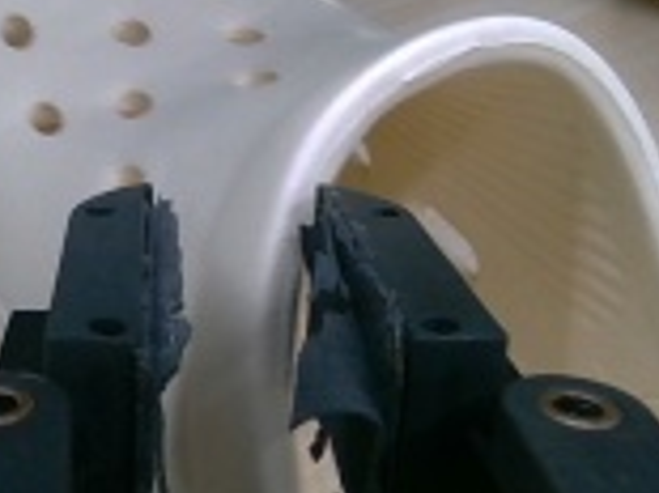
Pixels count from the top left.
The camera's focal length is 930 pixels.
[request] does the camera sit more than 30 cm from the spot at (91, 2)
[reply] No
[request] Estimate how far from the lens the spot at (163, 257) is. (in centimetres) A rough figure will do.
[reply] Roughly 10 cm
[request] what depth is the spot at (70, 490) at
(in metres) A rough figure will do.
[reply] Roughly 0.06 m
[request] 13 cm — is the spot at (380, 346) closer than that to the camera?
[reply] Yes
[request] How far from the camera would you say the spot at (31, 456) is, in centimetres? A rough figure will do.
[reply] Roughly 6 cm
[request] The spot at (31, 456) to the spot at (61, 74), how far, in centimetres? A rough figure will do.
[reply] Roughly 11 cm
